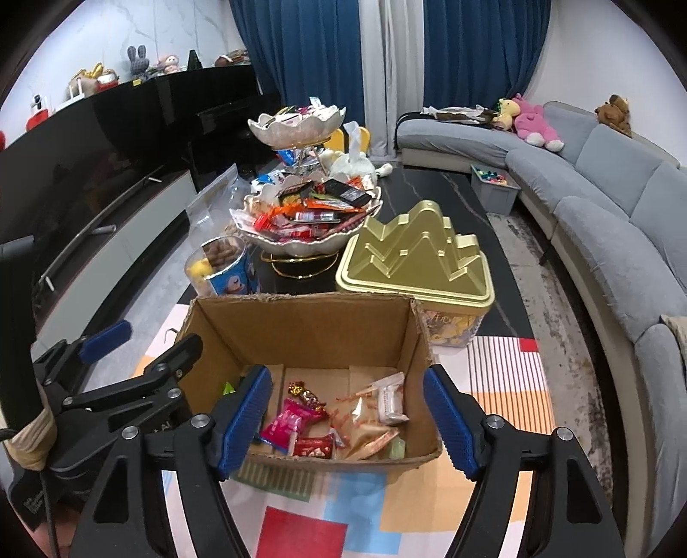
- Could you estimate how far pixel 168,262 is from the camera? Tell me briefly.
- About 1.29 m.
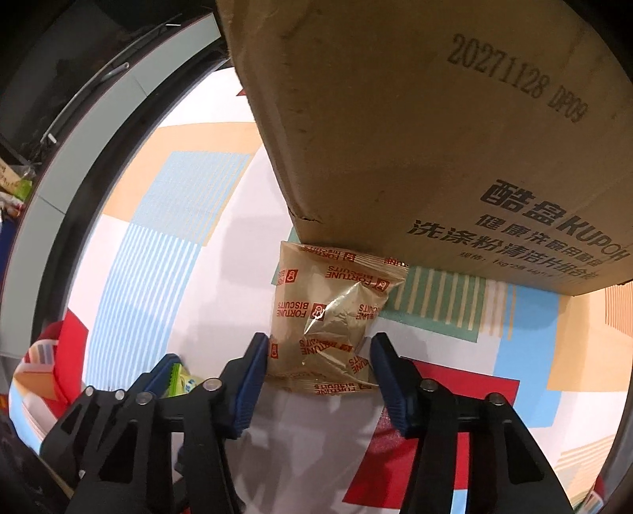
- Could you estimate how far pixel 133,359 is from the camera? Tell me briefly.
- About 0.14 m.
